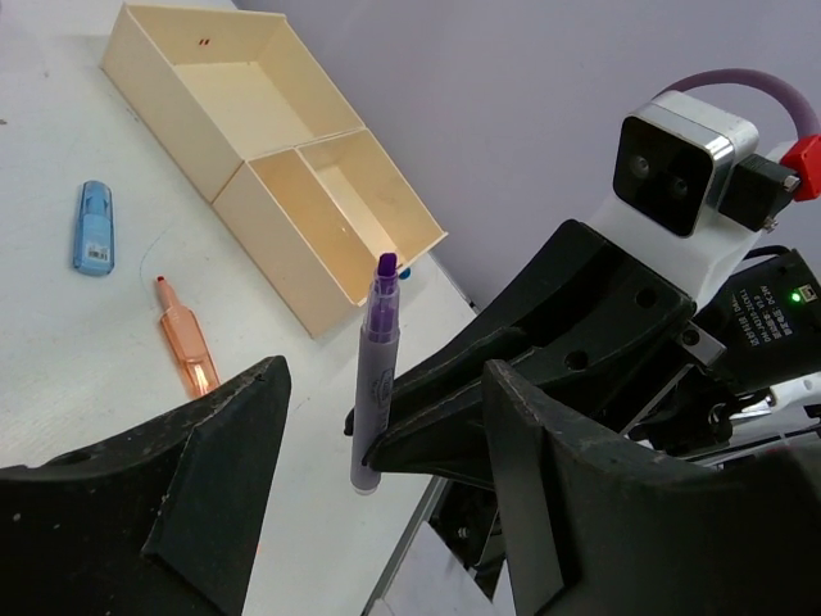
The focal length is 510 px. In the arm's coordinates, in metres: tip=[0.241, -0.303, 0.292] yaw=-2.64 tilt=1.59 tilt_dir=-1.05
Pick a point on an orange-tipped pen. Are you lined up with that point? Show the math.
Orange-tipped pen: at (181, 326)
Going straight down, the gripper lands at: (382, 369)
Error right in the image ≈ -0.003 m
Error up in the image ≈ 0.167 m
Image right, in the arm's axes = (cos(yaw), sin(yaw)) = (cos(-2.64), sin(-2.64)) = (-0.877, -0.481)
Image up, in the arm's axes = (-sin(yaw), cos(yaw)) = (0.481, -0.877)
Move = error right × image right + error up × image up = -0.003 × (-0.877, -0.481) + 0.167 × (0.481, -0.877) = (0.083, -0.145) m
New position = tip + move = (0.241, -0.303) + (0.083, -0.145) = (0.324, -0.448) m
Length of the move = √(0.083² + (-0.145)²) = 0.167 m
Lined up (within 0.02 m)? 0.167 ≥ 0.02, so no
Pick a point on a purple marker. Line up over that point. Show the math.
Purple marker: at (380, 327)
Going straight down, the gripper lands at: (382, 369)
Error right in the image ≈ -0.014 m
Error up in the image ≈ 0.000 m
Image right, in the arm's axes = (cos(yaw), sin(yaw)) = (cos(-2.64), sin(-2.64)) = (-0.877, -0.481)
Image up, in the arm's axes = (-sin(yaw), cos(yaw)) = (0.481, -0.877)
Move = error right × image right + error up × image up = -0.014 × (-0.877, -0.481) + 0.000 × (0.481, -0.877) = (0.012, 0.007) m
New position = tip + move = (0.241, -0.303) + (0.012, 0.007) = (0.253, -0.296) m
Length of the move = √(0.012² + 0.007²) = 0.014 m
Lined up already (within 0.02 m)? 0.014 < 0.02, so yes
